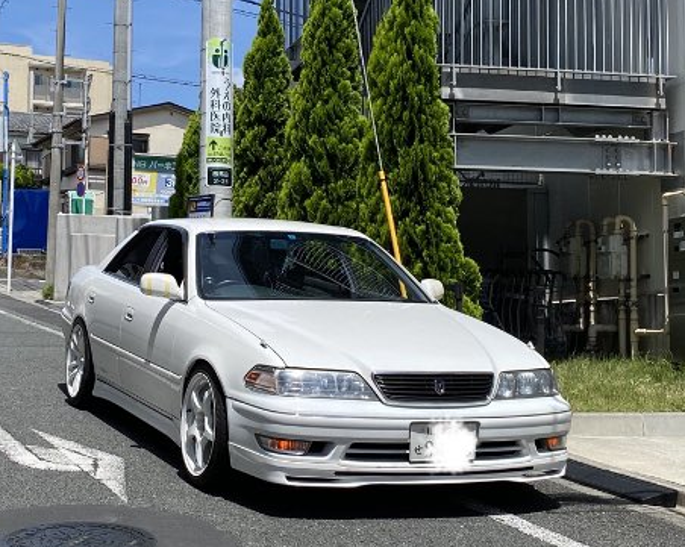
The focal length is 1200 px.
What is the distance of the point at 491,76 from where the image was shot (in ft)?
39.9

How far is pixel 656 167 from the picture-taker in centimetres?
1251

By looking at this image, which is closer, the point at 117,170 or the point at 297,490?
the point at 297,490

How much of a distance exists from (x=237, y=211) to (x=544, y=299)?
510cm

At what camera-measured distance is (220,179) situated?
12170 millimetres

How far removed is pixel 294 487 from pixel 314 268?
200 centimetres

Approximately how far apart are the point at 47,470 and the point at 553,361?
7269 millimetres

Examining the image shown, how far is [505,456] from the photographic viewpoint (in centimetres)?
622

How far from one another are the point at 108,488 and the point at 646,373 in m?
6.55

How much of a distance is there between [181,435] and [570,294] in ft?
28.5

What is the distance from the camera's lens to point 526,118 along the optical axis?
12.4m

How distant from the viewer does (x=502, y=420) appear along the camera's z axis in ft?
20.2

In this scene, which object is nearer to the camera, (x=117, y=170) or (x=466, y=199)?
(x=466, y=199)

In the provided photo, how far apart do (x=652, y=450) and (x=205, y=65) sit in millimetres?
5968

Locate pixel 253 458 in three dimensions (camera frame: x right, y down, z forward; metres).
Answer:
(-0.44, 0.91, 5.97)

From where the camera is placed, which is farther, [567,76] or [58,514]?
[567,76]

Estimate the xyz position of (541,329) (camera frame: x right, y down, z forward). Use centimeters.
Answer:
(239, 67, 1472)

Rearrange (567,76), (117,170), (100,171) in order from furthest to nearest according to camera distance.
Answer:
(100,171) → (117,170) → (567,76)

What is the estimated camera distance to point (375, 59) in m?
12.4

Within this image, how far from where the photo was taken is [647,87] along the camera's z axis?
12.7 meters

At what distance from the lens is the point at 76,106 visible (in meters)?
74.3

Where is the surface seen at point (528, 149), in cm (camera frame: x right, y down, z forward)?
(187, -127, 1225)

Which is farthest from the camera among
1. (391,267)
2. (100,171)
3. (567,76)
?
(100,171)
